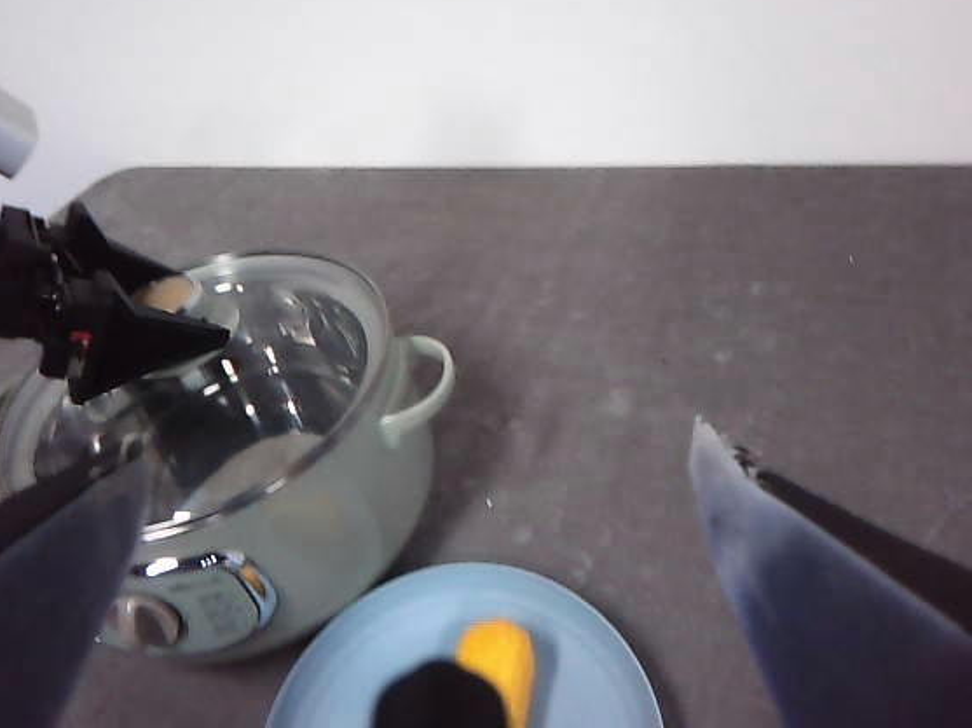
wrist-cam fingertip alignment to the corn seen at (492,650)	Right: 33 millimetres and down: 232 millimetres
the light-blue plate seen at (590,683) relative offset (hand frame)	Right: 85 millimetres, down: 258 millimetres and forward: 196 millimetres
